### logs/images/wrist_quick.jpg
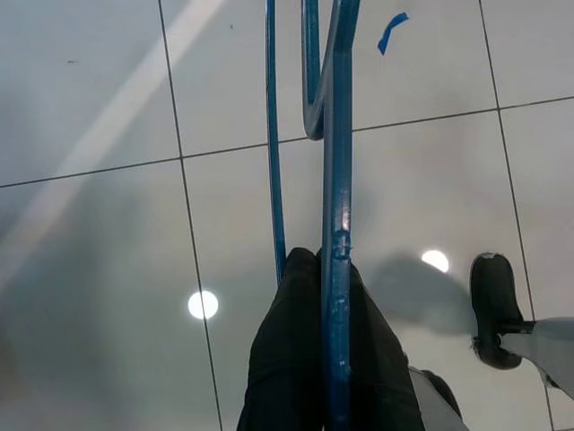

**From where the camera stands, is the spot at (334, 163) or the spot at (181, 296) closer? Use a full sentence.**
Weighing the spot at (334, 163) against the spot at (181, 296) for camera distance, the nearer is the spot at (334, 163).

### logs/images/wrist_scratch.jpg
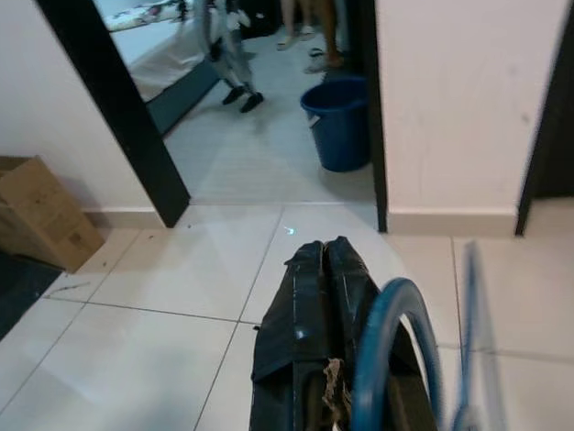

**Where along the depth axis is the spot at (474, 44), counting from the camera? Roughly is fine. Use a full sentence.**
The spot at (474, 44) is at a depth of 0.69 metres.

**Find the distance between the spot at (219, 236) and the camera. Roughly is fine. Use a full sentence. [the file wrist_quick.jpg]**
The camera sees the spot at (219, 236) at a depth of 0.67 metres.

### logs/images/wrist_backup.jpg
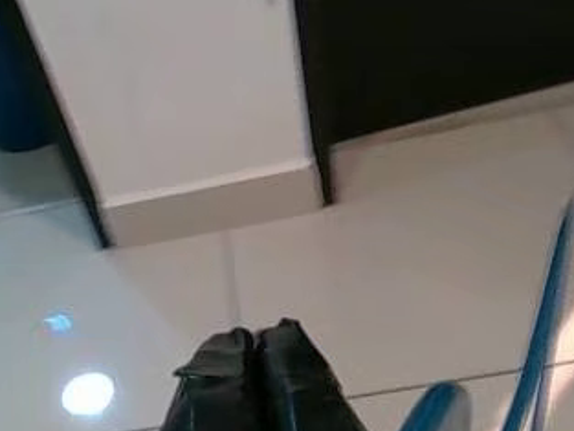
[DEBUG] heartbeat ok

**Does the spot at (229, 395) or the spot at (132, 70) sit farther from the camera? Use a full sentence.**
Measured from the camera, the farther of the spot at (229, 395) and the spot at (132, 70) is the spot at (132, 70).

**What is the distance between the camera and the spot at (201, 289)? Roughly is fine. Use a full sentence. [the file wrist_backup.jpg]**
The distance between the lens and the spot at (201, 289) is 1.02 metres.

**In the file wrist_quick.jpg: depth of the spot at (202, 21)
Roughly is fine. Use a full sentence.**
The distance between the camera and the spot at (202, 21) comes out to 0.69 metres.

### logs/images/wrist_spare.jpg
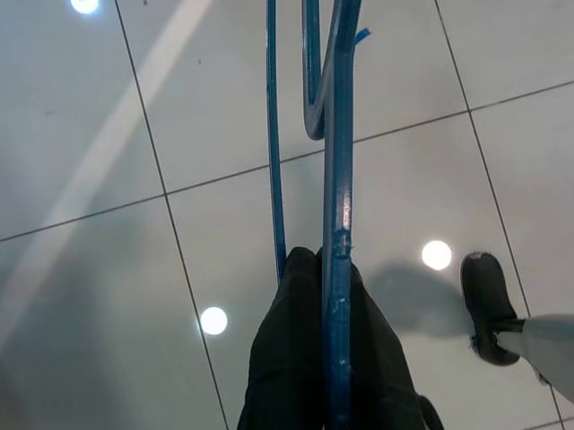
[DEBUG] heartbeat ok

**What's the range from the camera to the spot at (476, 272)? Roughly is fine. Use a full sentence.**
Along the camera's viewing axis, the spot at (476, 272) is 0.63 metres out.

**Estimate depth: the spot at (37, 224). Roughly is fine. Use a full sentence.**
The z-distance from the camera to the spot at (37, 224) is 0.71 metres.

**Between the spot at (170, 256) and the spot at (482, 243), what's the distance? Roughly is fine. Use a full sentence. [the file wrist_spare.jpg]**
Measured in 3D, the distance from the spot at (170, 256) to the spot at (482, 243) is 0.58 metres.

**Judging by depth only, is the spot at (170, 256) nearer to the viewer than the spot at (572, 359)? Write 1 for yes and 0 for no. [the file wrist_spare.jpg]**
0

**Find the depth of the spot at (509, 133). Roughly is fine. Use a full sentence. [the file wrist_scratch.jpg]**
The photo places the spot at (509, 133) at a depth of 0.78 metres.

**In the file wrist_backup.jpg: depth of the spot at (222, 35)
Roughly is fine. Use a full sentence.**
The spot at (222, 35) lies at roughly 0.92 metres from the camera.

